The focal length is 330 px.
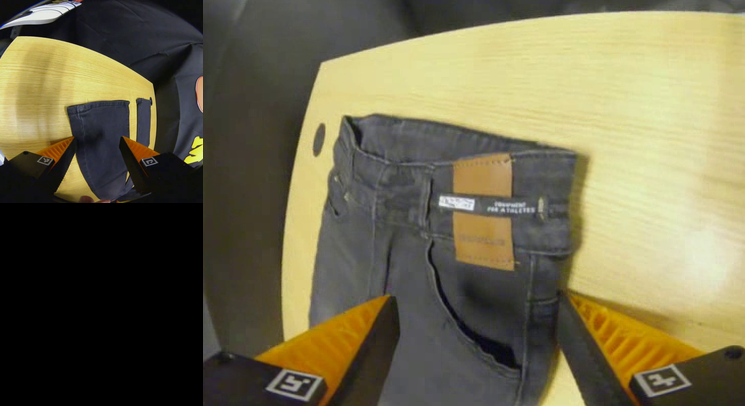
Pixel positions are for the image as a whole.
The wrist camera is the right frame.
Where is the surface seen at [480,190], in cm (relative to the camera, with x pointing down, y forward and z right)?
(-0.8, 18.6, 0.4)

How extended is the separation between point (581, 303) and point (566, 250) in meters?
0.031

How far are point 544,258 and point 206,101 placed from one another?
0.619 meters

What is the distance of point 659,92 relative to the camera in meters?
0.124

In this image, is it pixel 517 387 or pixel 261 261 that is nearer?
pixel 517 387

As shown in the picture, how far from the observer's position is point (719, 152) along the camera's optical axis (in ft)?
0.348

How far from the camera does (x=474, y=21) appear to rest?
719mm

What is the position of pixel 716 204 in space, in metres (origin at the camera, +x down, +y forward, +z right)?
(0.004, 0.107, 0.101)

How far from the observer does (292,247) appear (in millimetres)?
556

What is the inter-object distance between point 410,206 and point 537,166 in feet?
0.370

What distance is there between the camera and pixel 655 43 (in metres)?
0.122

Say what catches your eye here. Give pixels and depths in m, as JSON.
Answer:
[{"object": "back pocket", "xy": [474, 331], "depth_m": 0.189}, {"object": "table", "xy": [738, 169], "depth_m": 0.100}, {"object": "waist", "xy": [453, 184], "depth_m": 0.203}]

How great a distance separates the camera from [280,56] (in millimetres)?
481

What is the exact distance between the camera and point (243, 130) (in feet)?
1.597

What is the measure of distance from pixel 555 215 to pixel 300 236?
50.3 cm

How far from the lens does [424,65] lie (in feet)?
0.854

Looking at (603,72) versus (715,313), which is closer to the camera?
(715,313)

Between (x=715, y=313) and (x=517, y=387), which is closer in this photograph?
(x=715, y=313)
